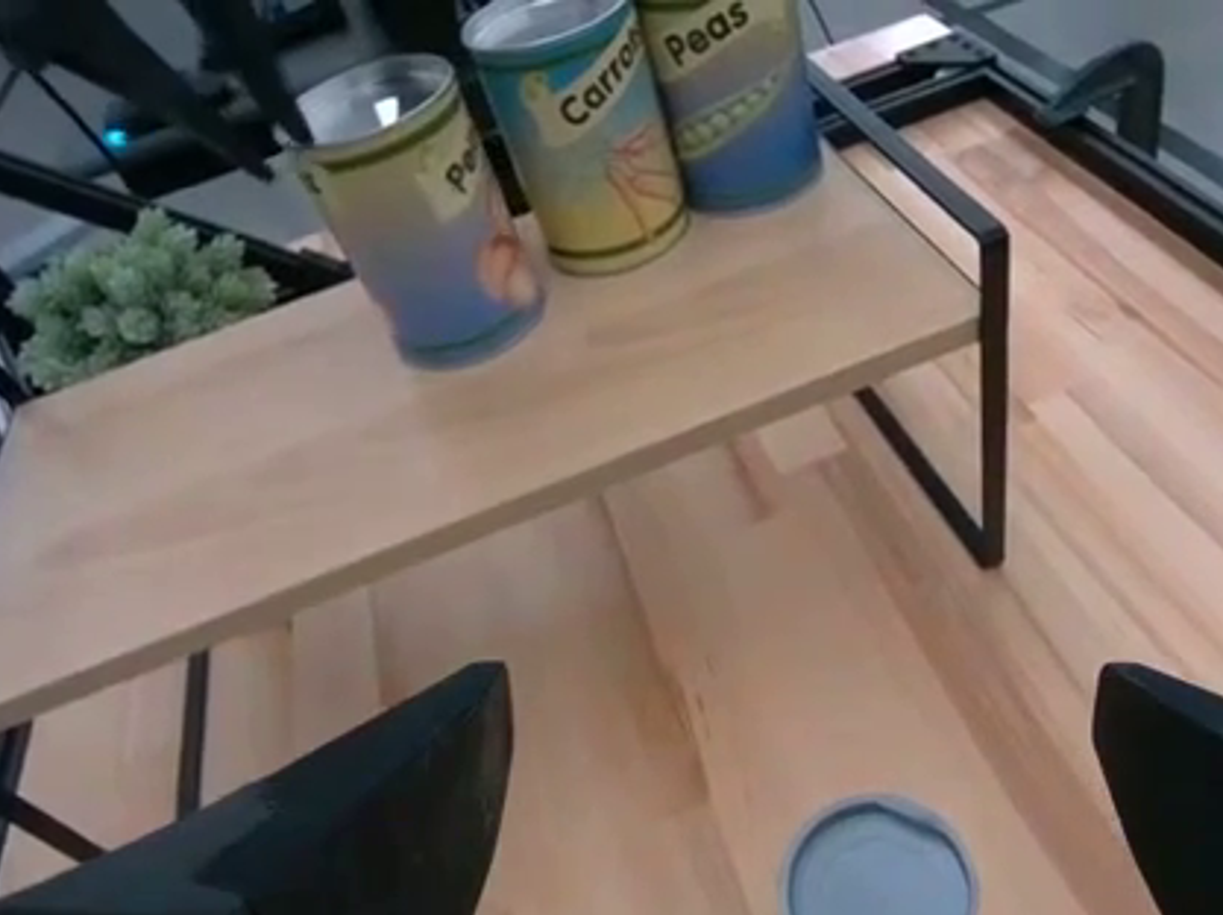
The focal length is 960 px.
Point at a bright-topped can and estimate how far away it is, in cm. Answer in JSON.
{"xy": [555, 48], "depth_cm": 34.6}
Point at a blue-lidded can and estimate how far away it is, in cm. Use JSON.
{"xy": [766, 171], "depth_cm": 41.1}
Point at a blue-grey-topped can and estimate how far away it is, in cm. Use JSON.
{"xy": [875, 869], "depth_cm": 31.5}
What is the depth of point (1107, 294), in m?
0.564
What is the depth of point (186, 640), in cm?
32.2
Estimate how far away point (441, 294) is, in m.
0.365
